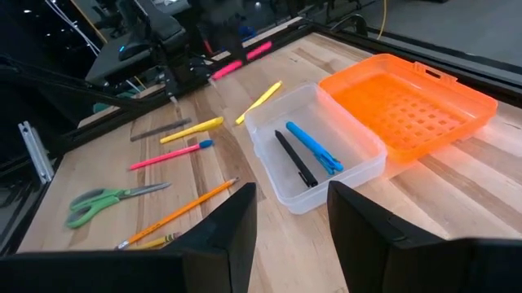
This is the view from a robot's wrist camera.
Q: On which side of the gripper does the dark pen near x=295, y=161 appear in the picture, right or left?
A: right
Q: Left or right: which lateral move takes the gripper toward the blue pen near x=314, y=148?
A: right
